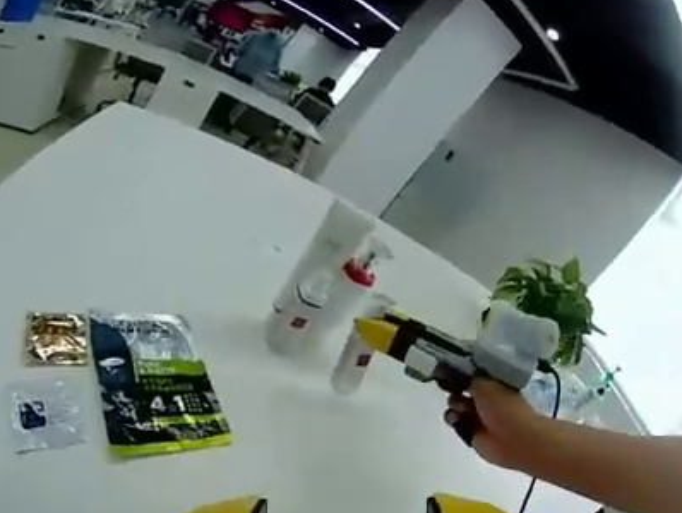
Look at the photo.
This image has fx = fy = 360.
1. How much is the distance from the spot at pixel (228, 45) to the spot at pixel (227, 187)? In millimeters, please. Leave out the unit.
3875
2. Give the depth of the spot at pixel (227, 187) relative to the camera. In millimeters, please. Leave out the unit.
747
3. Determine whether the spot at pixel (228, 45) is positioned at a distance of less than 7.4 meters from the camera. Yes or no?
Yes.
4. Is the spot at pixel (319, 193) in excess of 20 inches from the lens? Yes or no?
Yes.
